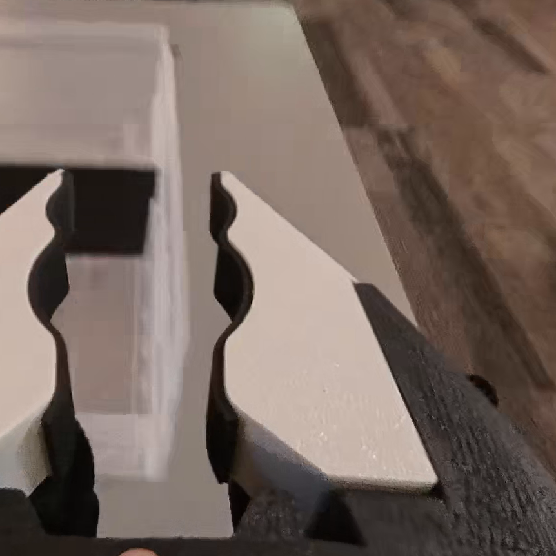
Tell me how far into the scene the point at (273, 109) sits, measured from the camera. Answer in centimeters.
50.5 centimeters.
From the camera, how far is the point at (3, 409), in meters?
0.066 meters.
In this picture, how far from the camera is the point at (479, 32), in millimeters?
2692 millimeters.
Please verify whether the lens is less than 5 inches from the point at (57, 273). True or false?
True.
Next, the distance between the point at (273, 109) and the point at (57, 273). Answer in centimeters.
44.0 centimeters.
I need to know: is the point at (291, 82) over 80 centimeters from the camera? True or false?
False.
